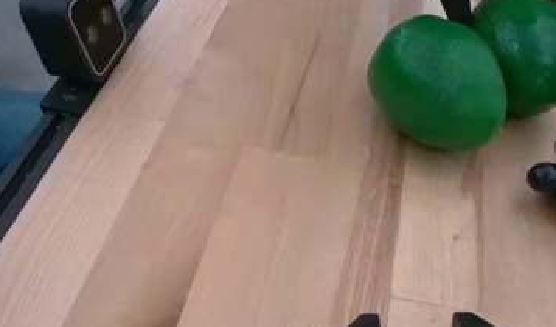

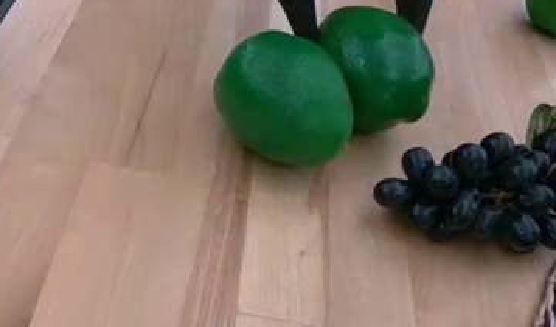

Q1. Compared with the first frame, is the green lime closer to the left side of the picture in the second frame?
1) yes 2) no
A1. 1) yes

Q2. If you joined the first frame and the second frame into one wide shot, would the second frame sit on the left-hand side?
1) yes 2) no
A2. 2) no

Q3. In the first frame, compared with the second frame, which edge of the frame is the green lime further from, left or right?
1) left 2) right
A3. 1) left

